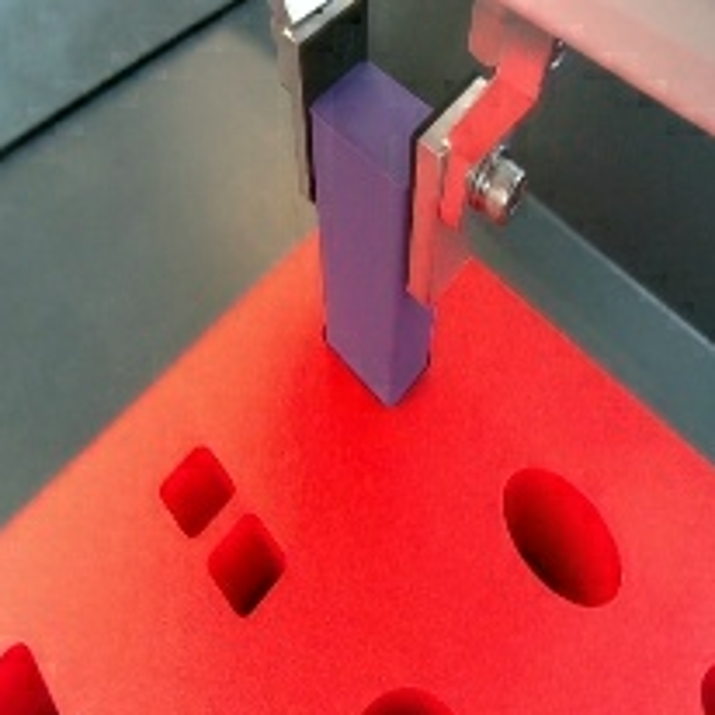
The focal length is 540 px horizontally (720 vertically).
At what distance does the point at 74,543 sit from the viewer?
161 millimetres

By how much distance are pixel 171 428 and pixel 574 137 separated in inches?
8.32

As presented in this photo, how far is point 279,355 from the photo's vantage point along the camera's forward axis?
18.9cm

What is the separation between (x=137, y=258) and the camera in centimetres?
27.1

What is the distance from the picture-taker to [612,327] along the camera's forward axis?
0.832 feet

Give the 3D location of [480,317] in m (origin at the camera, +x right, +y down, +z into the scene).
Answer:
(0.044, -0.011, 0.196)

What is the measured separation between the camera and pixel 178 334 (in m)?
0.252

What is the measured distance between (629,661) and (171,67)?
0.335 meters

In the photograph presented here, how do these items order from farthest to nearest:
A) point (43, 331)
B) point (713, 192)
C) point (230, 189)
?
point (230, 189), point (43, 331), point (713, 192)

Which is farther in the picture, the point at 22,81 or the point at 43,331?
the point at 22,81

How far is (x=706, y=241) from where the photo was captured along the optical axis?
9.35 inches

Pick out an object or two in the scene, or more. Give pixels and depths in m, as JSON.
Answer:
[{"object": "bar", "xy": [376, 251], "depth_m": 0.141}, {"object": "block", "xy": [439, 633], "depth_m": 0.151}]

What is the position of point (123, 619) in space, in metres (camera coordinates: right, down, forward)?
(-0.066, 0.055, 0.152)

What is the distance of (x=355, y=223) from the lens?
14.1cm

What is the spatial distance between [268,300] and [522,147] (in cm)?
16.0

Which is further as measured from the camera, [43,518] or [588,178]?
[588,178]

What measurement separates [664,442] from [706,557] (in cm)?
2.8

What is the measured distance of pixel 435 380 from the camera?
0.185 metres
